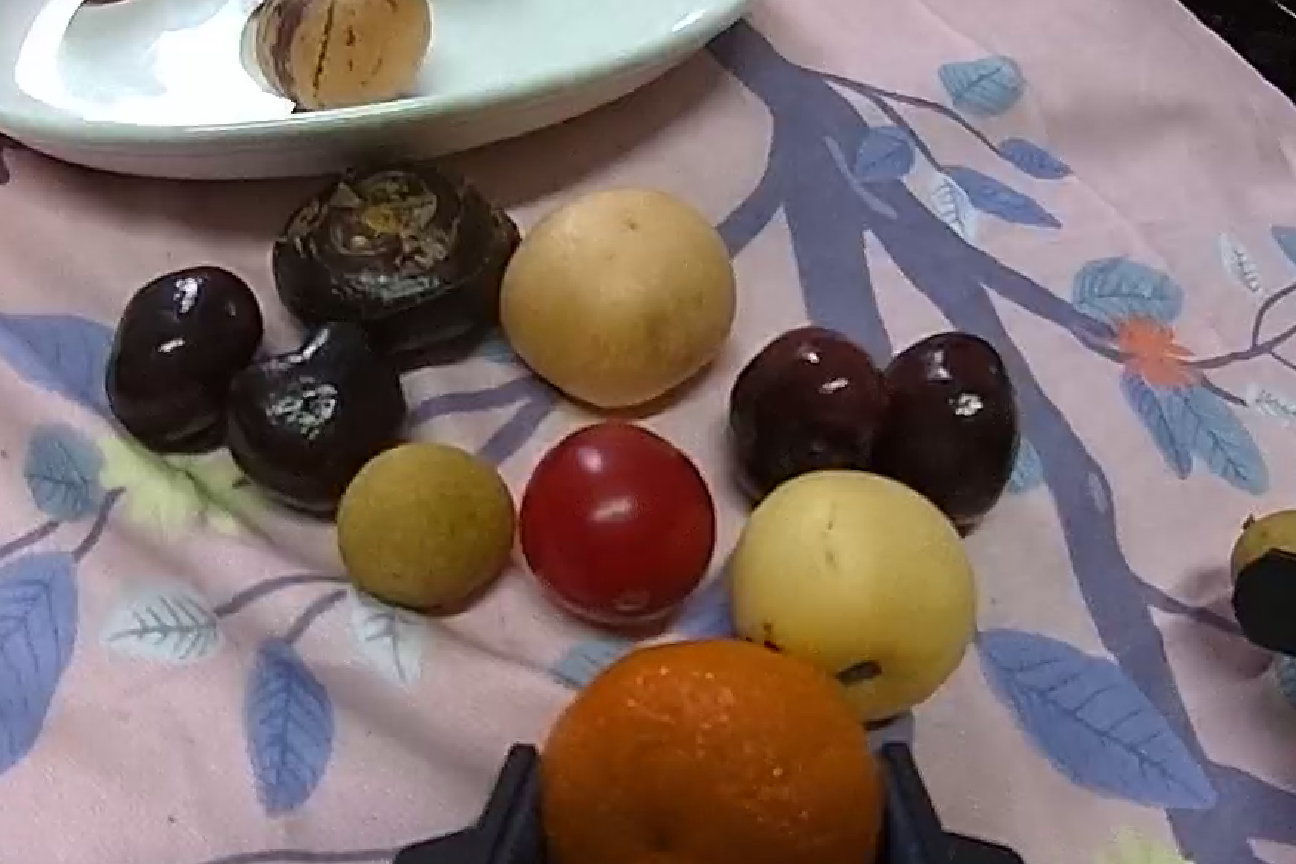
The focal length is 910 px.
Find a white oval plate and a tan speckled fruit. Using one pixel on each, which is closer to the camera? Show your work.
White oval plate: at (569, 19), depth ~ 23.3 cm
Tan speckled fruit: at (421, 520), depth ~ 13.1 cm
Depths: 13.1 < 23.3
Closer: tan speckled fruit
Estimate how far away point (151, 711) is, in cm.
12.3
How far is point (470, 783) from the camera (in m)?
0.13
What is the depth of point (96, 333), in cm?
15.4
